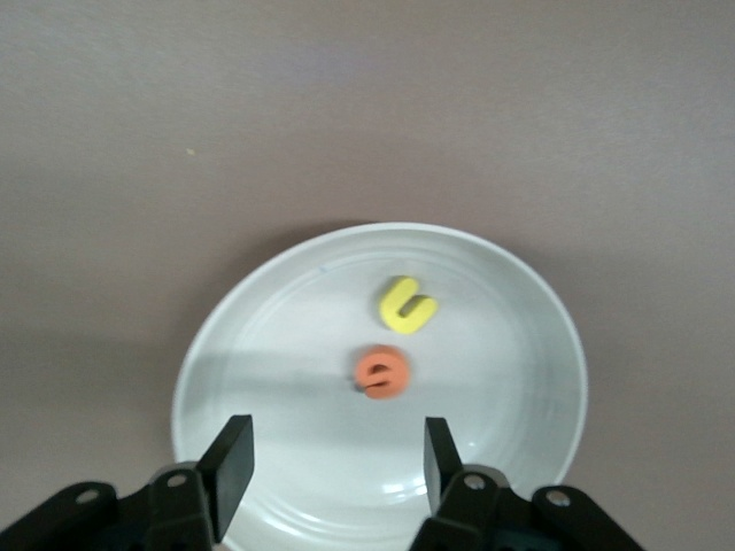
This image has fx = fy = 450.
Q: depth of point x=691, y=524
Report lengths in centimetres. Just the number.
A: 28.4
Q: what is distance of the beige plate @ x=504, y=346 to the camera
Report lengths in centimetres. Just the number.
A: 22.9
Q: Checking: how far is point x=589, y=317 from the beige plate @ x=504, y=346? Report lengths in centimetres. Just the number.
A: 5.1
